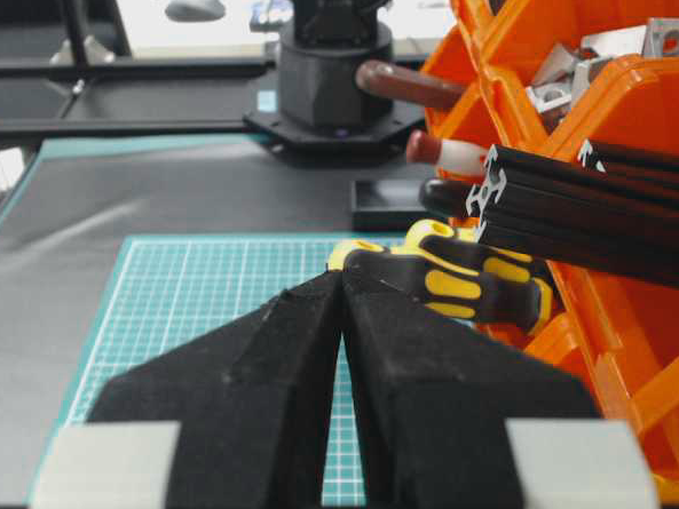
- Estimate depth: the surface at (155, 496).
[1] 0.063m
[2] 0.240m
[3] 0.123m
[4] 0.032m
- [1]
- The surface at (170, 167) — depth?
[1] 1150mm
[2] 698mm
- [2]
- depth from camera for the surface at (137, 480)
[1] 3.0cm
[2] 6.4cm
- [2]
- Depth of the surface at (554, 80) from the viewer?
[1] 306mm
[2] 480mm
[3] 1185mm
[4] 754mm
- [1]
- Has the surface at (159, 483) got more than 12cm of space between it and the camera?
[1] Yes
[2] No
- [2]
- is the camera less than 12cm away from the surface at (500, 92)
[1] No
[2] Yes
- [1]
